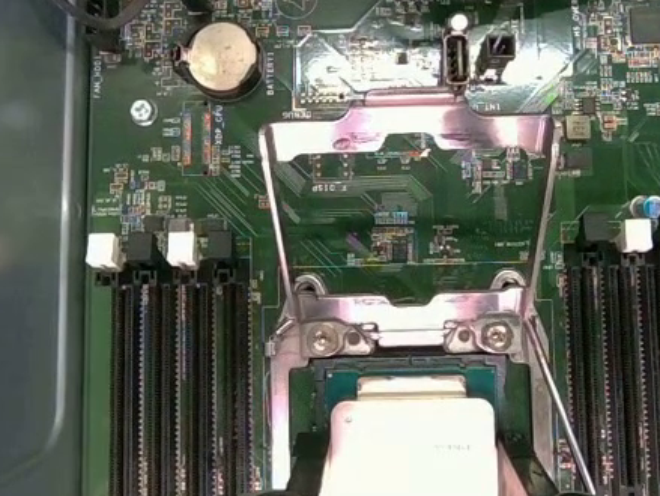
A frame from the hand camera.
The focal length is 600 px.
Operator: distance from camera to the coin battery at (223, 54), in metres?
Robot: Roughly 0.167 metres from the viewpoint.
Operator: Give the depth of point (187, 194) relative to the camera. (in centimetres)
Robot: It's 17.2 centimetres away.
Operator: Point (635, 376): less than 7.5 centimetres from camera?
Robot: no
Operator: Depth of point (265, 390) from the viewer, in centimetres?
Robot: Around 16.7 centimetres.
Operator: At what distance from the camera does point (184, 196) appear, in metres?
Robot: Looks like 0.172 metres.
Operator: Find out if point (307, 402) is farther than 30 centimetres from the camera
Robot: no
